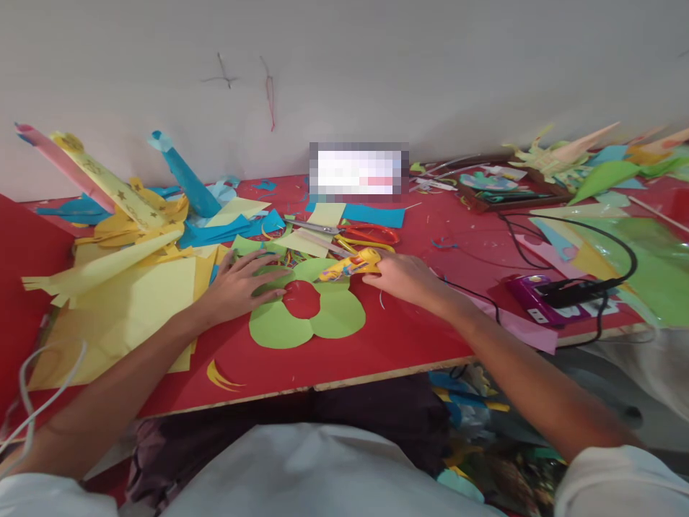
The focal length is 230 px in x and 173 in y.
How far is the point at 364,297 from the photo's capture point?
0.393 meters

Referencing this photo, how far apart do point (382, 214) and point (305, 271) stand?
24.4 centimetres

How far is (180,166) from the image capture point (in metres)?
0.330

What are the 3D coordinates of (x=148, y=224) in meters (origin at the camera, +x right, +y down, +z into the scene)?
(-0.379, -0.089, 0.375)

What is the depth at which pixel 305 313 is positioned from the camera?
35.1 centimetres

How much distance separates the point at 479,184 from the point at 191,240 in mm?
672

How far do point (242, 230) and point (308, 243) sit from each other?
141mm

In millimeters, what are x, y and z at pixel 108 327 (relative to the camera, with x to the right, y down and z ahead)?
(-361, 143, 279)

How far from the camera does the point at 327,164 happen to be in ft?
1.594

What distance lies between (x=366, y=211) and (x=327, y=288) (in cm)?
25.0

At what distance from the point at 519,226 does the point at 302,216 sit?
469mm

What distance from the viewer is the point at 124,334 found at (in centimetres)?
28.0

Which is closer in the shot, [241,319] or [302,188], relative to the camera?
[241,319]

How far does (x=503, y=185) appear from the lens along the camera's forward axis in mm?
648

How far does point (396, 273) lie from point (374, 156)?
1.216ft

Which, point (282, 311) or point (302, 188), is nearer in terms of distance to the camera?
point (282, 311)

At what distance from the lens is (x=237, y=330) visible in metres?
0.318

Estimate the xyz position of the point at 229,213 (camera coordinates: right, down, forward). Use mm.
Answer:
(-239, -125, 443)

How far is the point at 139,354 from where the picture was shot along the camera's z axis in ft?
0.741

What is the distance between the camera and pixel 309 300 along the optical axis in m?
0.367

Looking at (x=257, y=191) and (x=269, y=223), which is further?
(x=257, y=191)
